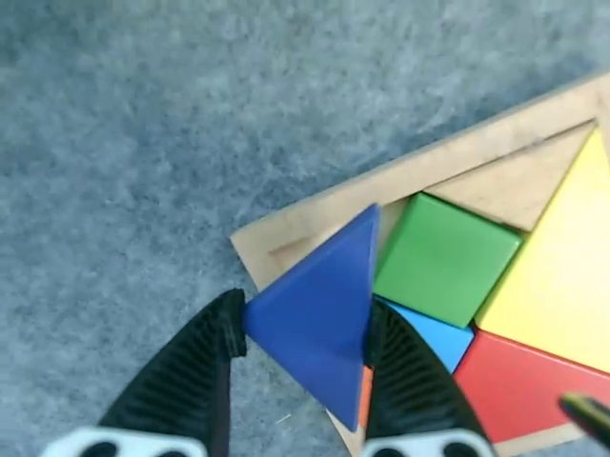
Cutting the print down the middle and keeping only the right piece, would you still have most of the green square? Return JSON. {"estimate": "yes"}
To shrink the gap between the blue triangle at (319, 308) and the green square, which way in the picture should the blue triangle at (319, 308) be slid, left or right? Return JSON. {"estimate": "right"}
